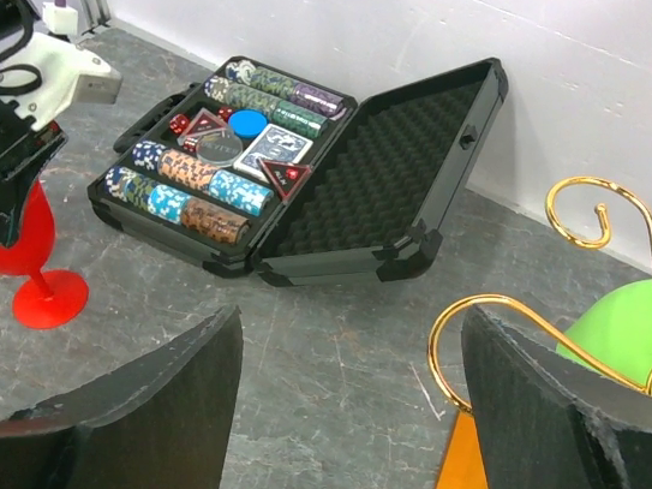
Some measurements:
The depth at the surface at 118,309 is twenty-three inches.
The surface at 228,112 is farther from the camera than the surface at 231,446 by eight inches.
Along the camera's viewing axis, the surface at 49,121 is fifteen inches out.
The z-distance from the camera to the surface at 488,112 is twenty-two inches.
